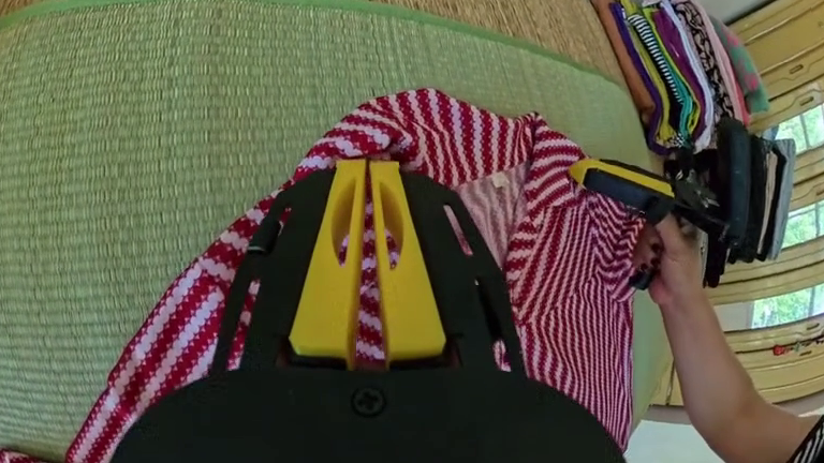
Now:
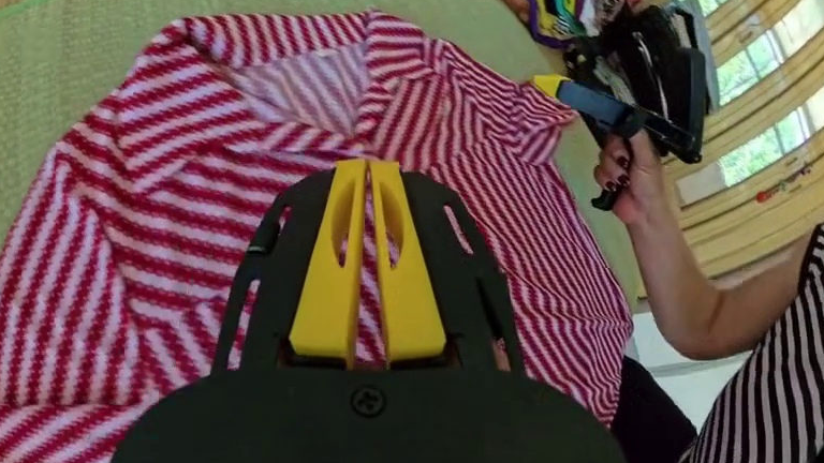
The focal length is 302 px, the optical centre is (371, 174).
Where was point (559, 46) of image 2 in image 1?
[663, 153]
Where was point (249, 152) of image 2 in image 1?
hidden
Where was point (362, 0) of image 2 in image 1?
[533, 95]
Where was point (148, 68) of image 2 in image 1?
hidden
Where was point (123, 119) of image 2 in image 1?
hidden
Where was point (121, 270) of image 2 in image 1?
hidden
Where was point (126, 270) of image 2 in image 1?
hidden
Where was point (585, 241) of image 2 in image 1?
[625, 372]
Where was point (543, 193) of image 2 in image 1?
[613, 327]
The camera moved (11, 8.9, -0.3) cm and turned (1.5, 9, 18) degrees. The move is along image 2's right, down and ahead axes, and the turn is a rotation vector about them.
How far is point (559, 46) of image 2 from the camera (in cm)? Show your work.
Same point in image 1: (663, 153)
Lens distortion: too large to triangulate
Depth: about 70.2 cm
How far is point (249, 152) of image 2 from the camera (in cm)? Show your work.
Same point in image 1: hidden, so can't triangulate
Depth: about 19.9 cm
